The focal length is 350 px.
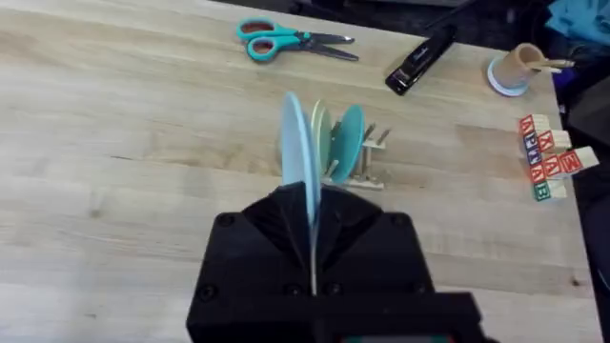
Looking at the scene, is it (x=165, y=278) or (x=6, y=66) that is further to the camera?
(x=6, y=66)

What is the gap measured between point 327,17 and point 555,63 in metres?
1.445

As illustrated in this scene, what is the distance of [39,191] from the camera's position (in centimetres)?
47.2

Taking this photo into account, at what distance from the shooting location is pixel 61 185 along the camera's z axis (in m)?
0.479

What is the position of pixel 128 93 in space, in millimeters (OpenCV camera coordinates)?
(-280, -112, 539)

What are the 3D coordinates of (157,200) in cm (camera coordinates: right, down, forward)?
(-21.3, 4.8, 49.1)

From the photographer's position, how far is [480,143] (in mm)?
604

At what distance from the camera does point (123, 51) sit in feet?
1.845

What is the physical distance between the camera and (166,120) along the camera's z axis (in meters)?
0.533

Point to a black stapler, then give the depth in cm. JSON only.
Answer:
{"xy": [420, 63], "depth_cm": 57.4}

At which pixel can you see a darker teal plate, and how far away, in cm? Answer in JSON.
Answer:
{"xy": [349, 143], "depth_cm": 47.1}

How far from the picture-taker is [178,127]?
0.533 meters

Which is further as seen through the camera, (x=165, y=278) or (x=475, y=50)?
(x=475, y=50)

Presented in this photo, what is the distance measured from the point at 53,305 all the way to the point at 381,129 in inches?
20.45

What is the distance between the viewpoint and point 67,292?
43.6 centimetres

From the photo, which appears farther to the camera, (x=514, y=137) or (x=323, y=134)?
(x=514, y=137)

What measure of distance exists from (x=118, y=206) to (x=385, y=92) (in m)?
0.456

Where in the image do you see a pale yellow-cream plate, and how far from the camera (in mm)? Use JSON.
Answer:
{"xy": [321, 138], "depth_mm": 458}

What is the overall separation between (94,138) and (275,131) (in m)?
0.264

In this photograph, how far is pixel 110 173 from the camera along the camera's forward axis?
0.494 meters
